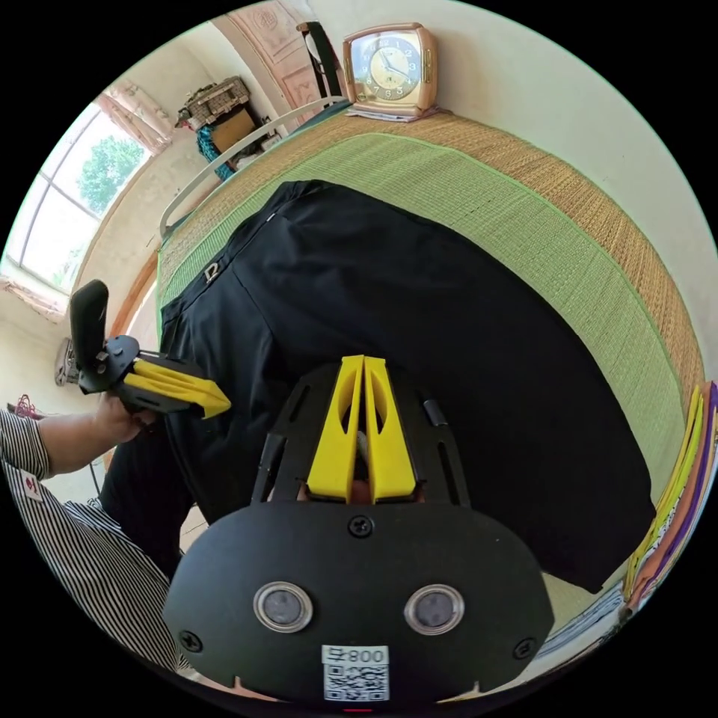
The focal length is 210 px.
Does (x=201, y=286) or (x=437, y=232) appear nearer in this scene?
(x=437, y=232)

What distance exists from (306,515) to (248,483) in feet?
0.698

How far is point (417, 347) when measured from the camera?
19.2 cm

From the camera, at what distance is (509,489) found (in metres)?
0.147

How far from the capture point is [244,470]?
20.2cm

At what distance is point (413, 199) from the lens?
23.8cm

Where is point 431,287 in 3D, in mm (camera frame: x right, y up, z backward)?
(72, 81, -201)

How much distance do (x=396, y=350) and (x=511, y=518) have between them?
0.677ft

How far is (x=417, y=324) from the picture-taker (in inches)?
7.73

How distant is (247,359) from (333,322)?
0.115 metres

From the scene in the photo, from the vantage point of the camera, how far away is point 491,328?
0.587 ft

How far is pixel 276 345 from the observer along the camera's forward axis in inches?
8.63

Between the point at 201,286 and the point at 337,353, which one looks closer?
the point at 337,353

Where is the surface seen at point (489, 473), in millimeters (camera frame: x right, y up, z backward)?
(116, -97, -156)

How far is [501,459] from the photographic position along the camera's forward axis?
0.509 ft

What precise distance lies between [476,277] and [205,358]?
1.161 feet

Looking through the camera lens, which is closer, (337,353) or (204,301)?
(337,353)

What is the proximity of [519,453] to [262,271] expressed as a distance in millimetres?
374

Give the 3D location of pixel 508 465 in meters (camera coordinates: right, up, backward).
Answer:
(0.135, -0.091, -0.152)

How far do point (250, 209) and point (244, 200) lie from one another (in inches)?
2.71

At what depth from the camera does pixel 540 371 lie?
0.159 metres
